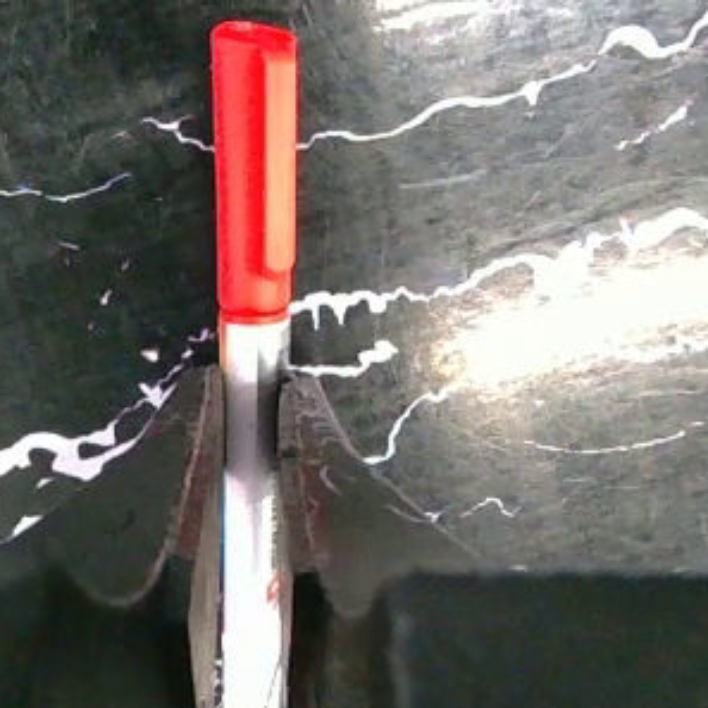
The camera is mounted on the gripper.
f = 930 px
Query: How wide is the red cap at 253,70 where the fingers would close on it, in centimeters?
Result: 1.1 cm
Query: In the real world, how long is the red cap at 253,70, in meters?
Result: 0.043 m
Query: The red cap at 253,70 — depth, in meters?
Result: 0.129 m
